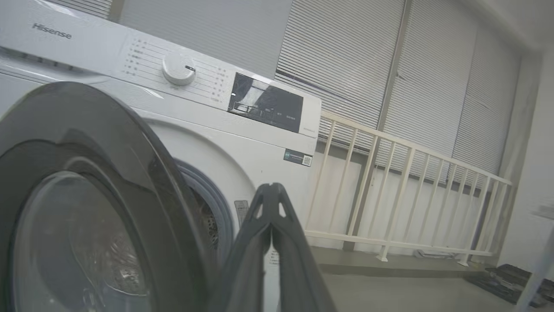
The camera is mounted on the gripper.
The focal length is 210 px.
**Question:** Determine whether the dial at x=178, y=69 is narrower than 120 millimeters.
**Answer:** yes

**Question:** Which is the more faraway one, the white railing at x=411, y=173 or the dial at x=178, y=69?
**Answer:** white railing

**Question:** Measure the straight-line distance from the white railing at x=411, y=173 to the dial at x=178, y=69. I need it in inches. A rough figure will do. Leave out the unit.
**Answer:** 64

